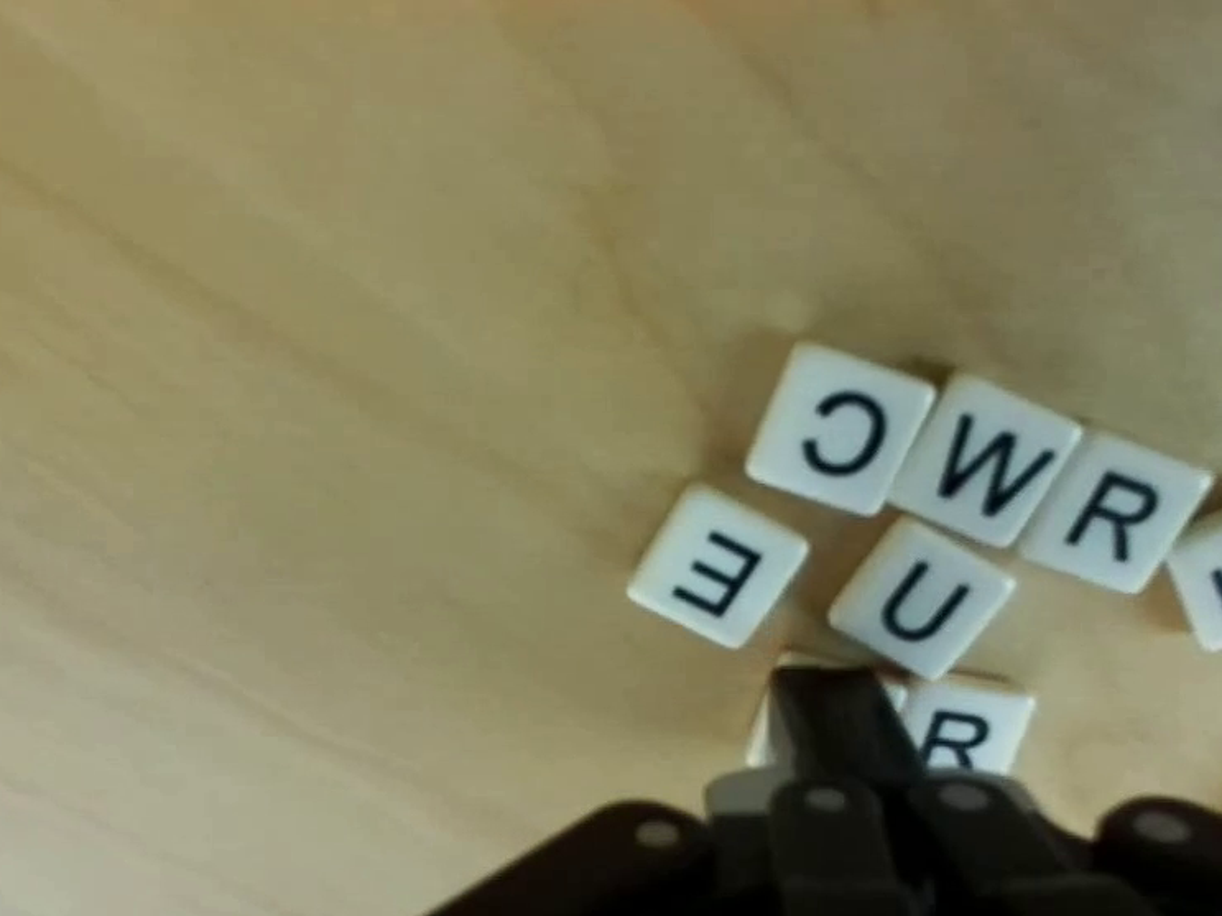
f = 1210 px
need width of the tile at [851, 405]
Maybe 1.9 cm.
